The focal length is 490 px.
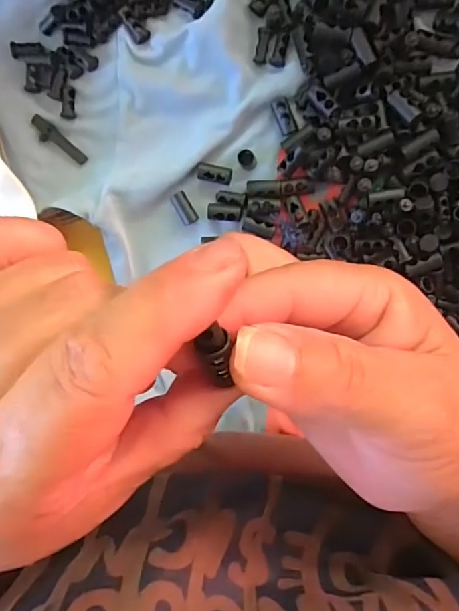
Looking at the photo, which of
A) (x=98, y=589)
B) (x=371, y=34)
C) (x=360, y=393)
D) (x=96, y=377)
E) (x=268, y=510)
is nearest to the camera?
(x=96, y=377)

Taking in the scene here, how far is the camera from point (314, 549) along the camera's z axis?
0.707 ft

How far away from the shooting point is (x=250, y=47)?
0.254 m

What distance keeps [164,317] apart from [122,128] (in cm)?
20.1

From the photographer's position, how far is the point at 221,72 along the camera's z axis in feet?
0.838

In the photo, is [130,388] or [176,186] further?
[176,186]

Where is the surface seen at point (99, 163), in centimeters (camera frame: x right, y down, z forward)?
(-7.2, -7.9, 27.4)

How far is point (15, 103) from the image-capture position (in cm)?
26.9

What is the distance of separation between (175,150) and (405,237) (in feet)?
0.422

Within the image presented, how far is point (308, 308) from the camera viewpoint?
13.9cm

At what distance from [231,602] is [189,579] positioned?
2.2 centimetres

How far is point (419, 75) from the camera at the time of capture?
0.249m

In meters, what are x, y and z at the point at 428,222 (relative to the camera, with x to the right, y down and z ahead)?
(0.099, -0.041, 0.245)

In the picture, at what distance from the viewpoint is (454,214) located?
9.44 inches

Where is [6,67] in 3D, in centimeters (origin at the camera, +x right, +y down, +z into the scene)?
(-12.1, -12.9, 26.7)

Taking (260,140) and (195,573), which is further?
(260,140)

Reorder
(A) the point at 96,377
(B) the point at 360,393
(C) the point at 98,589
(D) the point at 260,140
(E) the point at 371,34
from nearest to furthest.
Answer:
1. (A) the point at 96,377
2. (B) the point at 360,393
3. (C) the point at 98,589
4. (E) the point at 371,34
5. (D) the point at 260,140

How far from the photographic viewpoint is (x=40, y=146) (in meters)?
0.275

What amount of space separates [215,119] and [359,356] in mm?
179

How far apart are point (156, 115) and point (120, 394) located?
204mm

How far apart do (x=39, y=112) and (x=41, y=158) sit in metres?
0.024

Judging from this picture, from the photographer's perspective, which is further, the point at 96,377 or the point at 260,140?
the point at 260,140

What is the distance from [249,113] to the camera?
25.8cm
